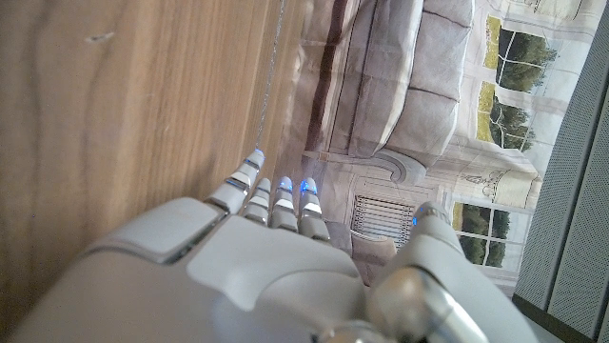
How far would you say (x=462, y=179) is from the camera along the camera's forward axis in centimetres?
64.9

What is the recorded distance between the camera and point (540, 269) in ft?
3.85

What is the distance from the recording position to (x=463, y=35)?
0.57 m

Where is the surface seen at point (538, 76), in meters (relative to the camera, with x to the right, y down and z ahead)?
(0.680, -0.280, 0.630)

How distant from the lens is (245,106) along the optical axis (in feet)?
0.86

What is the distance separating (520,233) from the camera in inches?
25.99

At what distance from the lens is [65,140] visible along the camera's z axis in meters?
0.08

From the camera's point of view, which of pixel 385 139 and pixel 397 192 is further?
pixel 397 192

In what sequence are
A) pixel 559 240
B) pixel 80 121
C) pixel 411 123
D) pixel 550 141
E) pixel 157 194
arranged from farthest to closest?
1. pixel 559 240
2. pixel 550 141
3. pixel 411 123
4. pixel 157 194
5. pixel 80 121

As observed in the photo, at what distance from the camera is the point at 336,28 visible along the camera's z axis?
584mm

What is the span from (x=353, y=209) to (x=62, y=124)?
623mm

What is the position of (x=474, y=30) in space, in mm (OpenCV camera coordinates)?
(450, -370, 577)

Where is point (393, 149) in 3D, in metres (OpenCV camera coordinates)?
(0.235, -0.076, 0.586)

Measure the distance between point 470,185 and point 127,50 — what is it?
0.81m

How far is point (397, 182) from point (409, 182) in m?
0.04

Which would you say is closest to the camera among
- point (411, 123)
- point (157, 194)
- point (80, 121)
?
point (80, 121)

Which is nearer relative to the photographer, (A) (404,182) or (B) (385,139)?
(B) (385,139)

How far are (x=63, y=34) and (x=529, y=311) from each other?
1.92 meters

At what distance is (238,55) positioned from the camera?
8.41 inches

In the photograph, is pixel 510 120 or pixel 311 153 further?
pixel 510 120

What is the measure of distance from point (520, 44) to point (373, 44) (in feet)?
1.52

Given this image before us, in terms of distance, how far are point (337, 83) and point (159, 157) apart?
52.7 cm

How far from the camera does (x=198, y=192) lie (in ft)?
0.62
